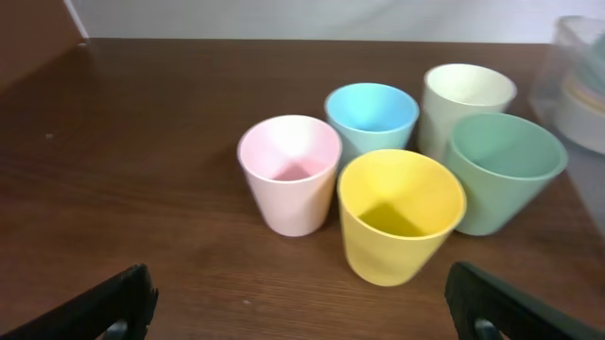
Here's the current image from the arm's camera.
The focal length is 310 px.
If this photo were mirrored by mistake, on which side of the pale yellow-green cup seen at (402, 198) would the pink cup seen at (288, 149) appear, right or left?
Answer: right
As the camera sees it, on which side, right or left, is the pale yellow-green cup seen at (402, 198) free to be touched without a sideways swipe also catching the pink cup seen at (288, 149)?
Answer: right
In standard image coordinates, where y grows downward, which of the pale yellow-green cup seen at (402, 198) or the blue cup seen at (371, 109) has the smaller y value?
Answer: the blue cup
